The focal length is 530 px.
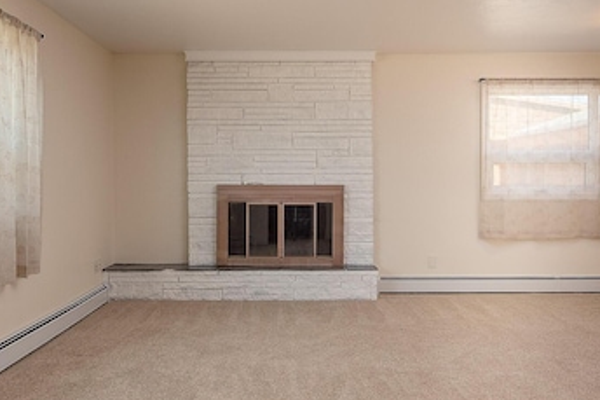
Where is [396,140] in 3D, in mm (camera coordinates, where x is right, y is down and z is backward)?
(1028, -623, -5460)

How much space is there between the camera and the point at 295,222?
213 inches

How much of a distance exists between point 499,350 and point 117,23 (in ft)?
12.9

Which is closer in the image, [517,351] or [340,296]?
[517,351]

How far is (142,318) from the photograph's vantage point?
472 centimetres

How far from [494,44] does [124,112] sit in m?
3.80

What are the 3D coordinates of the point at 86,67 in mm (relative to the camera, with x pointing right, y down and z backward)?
(-1866, -1195, -5089)

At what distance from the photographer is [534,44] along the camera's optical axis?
485 centimetres

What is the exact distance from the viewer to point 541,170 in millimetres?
5169

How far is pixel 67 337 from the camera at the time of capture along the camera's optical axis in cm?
426

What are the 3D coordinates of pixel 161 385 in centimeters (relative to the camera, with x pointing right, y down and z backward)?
(-74, 102, -314)

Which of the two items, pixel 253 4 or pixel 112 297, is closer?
pixel 253 4

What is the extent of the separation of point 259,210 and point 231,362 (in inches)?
86.1

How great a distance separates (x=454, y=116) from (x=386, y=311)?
2151 millimetres

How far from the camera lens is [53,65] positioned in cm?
443

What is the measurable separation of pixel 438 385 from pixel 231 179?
3239 millimetres

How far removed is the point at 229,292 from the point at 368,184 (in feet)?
5.63

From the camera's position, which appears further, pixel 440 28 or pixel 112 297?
pixel 112 297

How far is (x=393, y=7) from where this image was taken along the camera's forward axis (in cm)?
389

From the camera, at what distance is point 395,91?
544 centimetres

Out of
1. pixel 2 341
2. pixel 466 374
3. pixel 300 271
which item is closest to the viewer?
pixel 466 374

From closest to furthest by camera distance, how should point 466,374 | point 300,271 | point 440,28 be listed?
point 466,374 < point 440,28 < point 300,271

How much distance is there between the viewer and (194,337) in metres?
4.07
